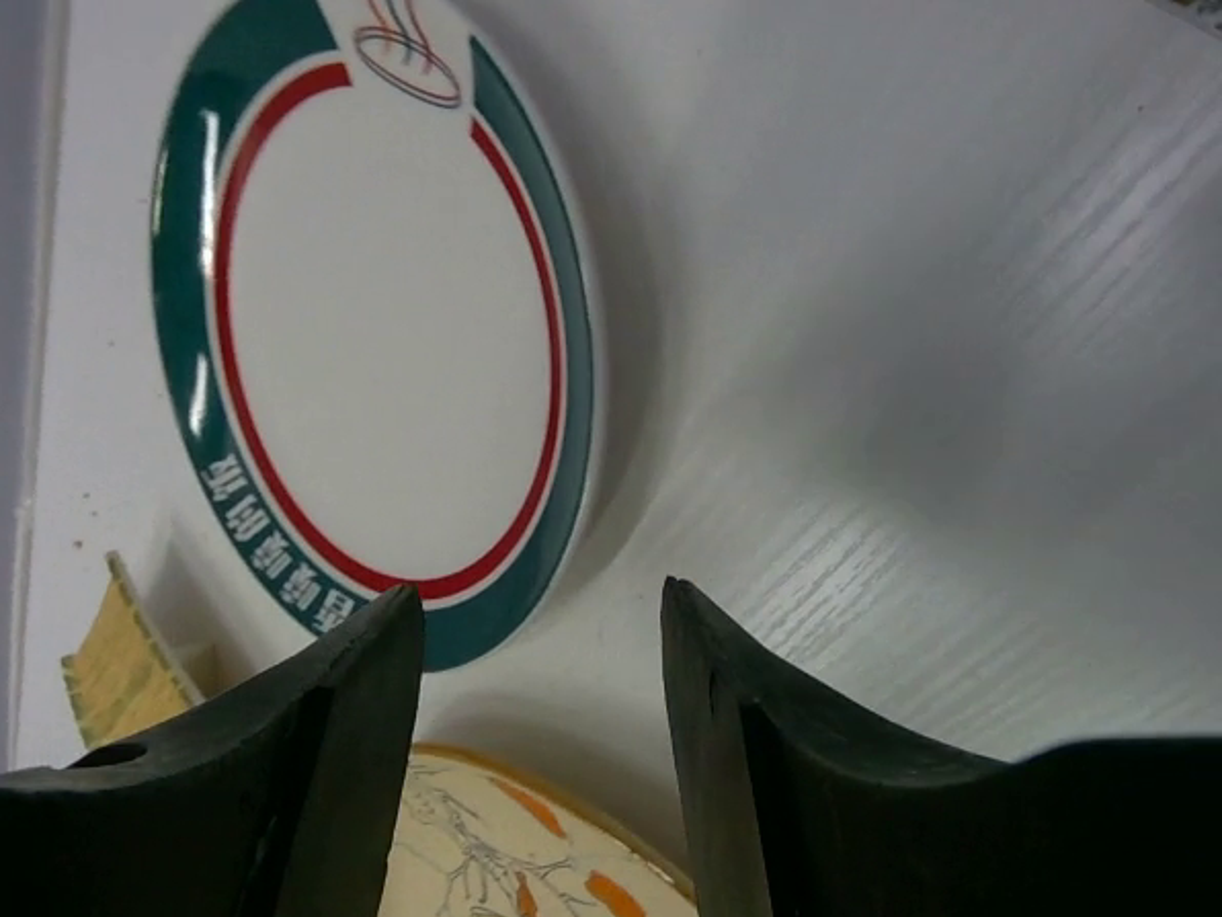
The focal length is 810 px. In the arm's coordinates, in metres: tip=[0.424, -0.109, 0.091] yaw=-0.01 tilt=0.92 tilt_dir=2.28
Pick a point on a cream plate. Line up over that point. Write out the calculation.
Cream plate: at (509, 891)
Going straight down, the gripper lands at: (735, 523)
Offset right in the picture ≈ -0.079 m
Offset up in the picture ≈ -0.144 m
Picture right, in the arm's axes = (cos(yaw), sin(yaw)) = (cos(-0.01), sin(-0.01)) = (1.000, -0.010)
Picture up, in the arm's axes = (-sin(yaw), cos(yaw)) = (0.010, 1.000)
Move = offset right · picture right + offset up · picture up = -0.079 · (1.000, -0.010) + (-0.144) · (0.010, 1.000) = (-0.080, -0.143) m
Target = tip + move = (0.424, -0.109) + (-0.080, -0.143) = (0.344, -0.252) m
Length of the move = √((-0.080)² + (-0.143)²) = 0.164 m
Already lined up (within 0.02 m)? 0.164 ≥ 0.02, so no
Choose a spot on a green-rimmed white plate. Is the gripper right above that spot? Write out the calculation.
Green-rimmed white plate: at (376, 316)
Going straight down, the gripper lands at: (735, 523)
Offset right in the picture ≈ -0.132 m
Offset up in the picture ≈ 0.051 m
Picture right, in the arm's axes = (cos(yaw), sin(yaw)) = (cos(-0.01), sin(-0.01)) = (1.000, -0.010)
Picture up, in the arm's axes = (-sin(yaw), cos(yaw)) = (0.010, 1.000)
Move = offset right · picture right + offset up · picture up = -0.132 · (1.000, -0.010) + 0.051 · (0.010, 1.000) = (-0.131, 0.052) m
Target = tip + move = (0.424, -0.109) + (-0.131, 0.052) = (0.293, -0.057) m
Length of the move = √((-0.131)² + 0.052²) = 0.141 m
Lined up (within 0.02 m)? 0.141 ≥ 0.02, so no
